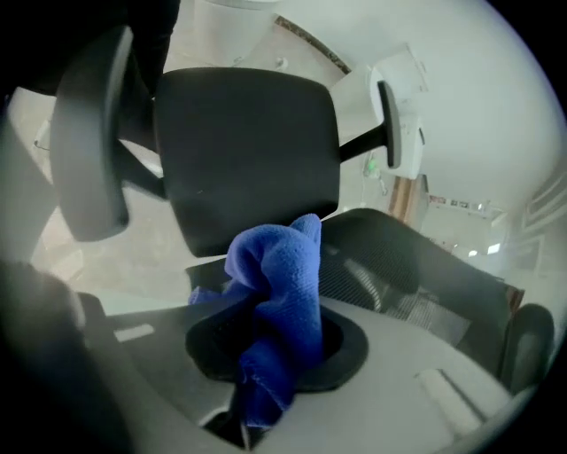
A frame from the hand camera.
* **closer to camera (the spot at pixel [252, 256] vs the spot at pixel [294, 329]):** The spot at pixel [294, 329].
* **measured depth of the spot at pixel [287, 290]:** 6.8 cm.
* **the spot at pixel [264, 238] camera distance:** 8.2 cm.
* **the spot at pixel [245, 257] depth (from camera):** 8.5 cm.
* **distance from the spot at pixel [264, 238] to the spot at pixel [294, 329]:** 5.7 cm.
